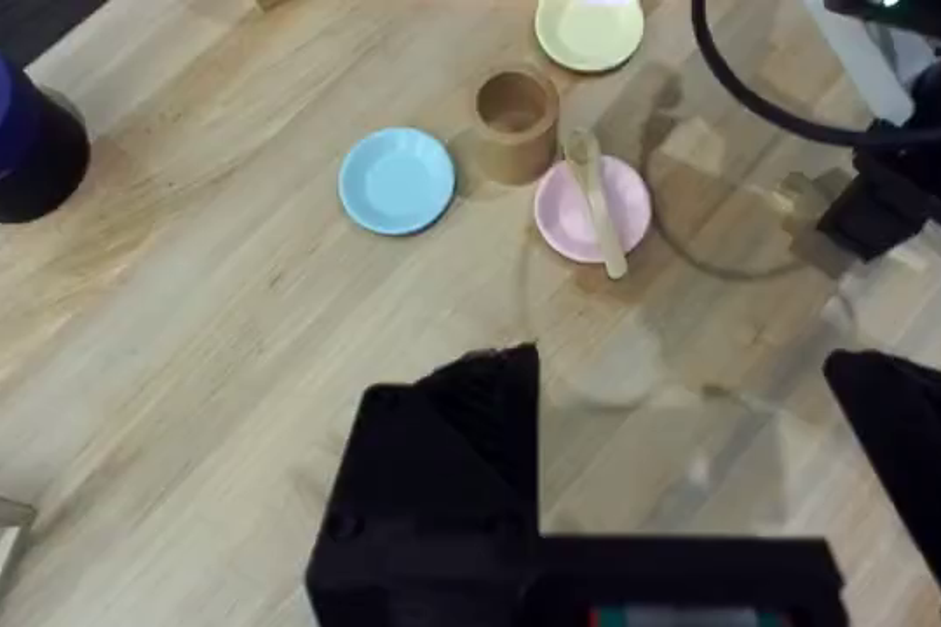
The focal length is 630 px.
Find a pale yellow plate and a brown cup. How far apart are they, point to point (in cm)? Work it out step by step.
Pale yellow plate: at (589, 28), depth: about 47.1 cm
Brown cup: at (516, 94), depth: about 41.8 cm
Gap across the image: about 8.6 cm
Depth gap = 47.1 - 41.8 = 5.3 cm
Distance = sqrt(gap across the image^2 + depth gap^2) = sqrt(8.6^2 + 5.3^2) = 10.1 cm
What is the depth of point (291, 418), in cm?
40.9
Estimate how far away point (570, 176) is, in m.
0.439
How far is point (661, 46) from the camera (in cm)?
47.3
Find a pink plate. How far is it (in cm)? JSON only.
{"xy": [563, 216], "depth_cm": 43.6}
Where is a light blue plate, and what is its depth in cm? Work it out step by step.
Location: (396, 171)
Opposite edges: (338, 181), (453, 181)
Apparent span = 453 - 338 = 115 px
True span: about 7.9 cm
Depth = focal length * true span / apparent span = 630 * 7.9 / 115 = 43.3 cm
